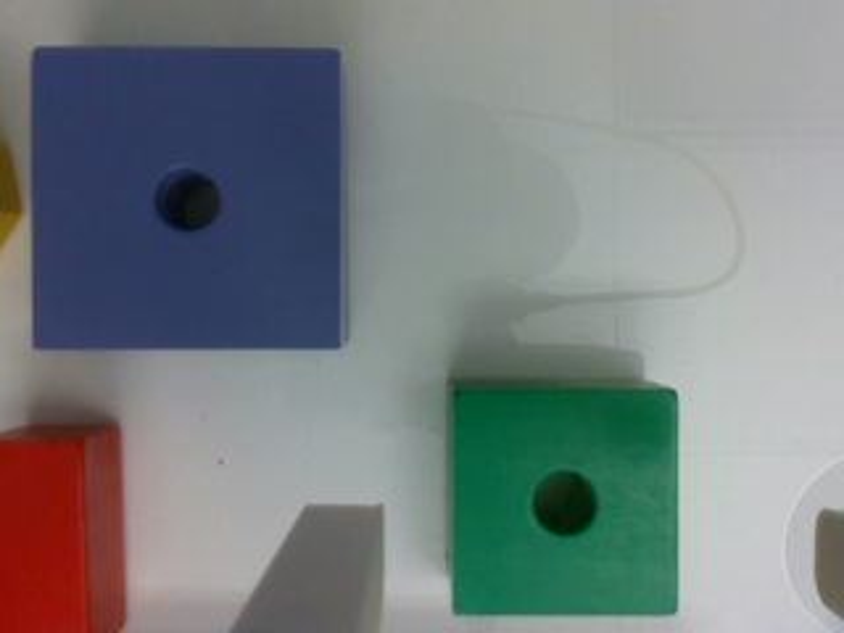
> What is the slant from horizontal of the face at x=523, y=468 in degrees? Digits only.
2
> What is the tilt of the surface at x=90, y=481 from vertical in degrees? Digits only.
4
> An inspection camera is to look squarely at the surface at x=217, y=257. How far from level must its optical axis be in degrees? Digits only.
90
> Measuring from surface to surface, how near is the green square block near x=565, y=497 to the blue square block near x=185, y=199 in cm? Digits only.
3.2
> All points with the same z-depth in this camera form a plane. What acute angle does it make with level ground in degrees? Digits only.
2
